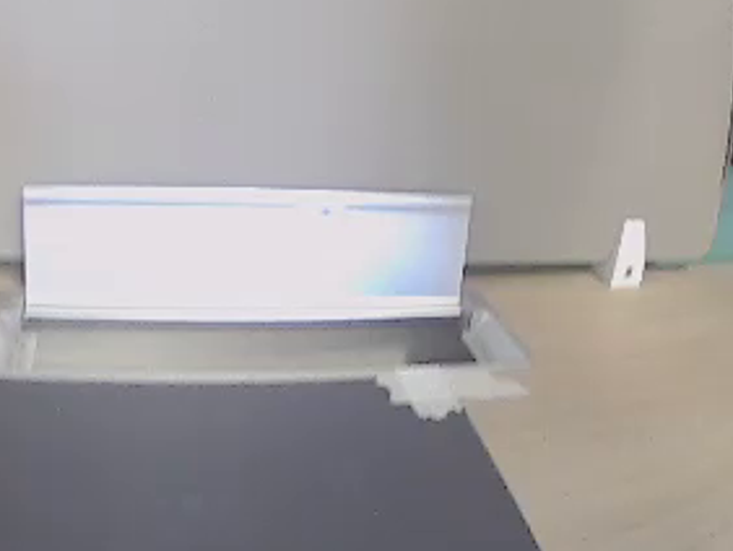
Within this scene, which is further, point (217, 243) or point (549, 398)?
point (217, 243)

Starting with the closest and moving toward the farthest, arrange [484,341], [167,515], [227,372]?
[167,515] → [227,372] → [484,341]

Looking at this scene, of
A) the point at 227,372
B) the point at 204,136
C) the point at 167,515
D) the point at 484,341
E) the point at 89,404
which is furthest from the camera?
the point at 484,341

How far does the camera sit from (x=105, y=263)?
1.561 feet

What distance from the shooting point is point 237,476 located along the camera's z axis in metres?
0.339

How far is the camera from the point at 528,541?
0.318 meters

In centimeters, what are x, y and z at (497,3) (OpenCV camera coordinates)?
(10.5, -19.0, 48.5)

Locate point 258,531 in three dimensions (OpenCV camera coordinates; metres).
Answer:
(-0.043, 0.114, 0.306)

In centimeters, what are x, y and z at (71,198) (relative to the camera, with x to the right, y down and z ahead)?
(-19.1, -5.0, 45.4)

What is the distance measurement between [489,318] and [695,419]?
0.666 feet

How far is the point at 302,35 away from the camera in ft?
1.506

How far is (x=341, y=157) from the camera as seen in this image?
507 millimetres

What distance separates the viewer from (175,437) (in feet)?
1.174

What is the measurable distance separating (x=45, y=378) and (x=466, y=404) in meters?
0.245

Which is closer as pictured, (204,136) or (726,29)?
(204,136)

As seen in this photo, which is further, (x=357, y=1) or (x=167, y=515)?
(x=357, y=1)

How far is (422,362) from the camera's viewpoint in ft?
1.627

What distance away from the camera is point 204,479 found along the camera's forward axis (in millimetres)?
333

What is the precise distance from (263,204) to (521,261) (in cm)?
22.8

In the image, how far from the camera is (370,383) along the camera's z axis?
1.429ft

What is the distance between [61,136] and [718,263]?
2.325 ft

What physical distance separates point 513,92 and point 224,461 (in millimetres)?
336

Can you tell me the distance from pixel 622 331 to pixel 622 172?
0.138 meters
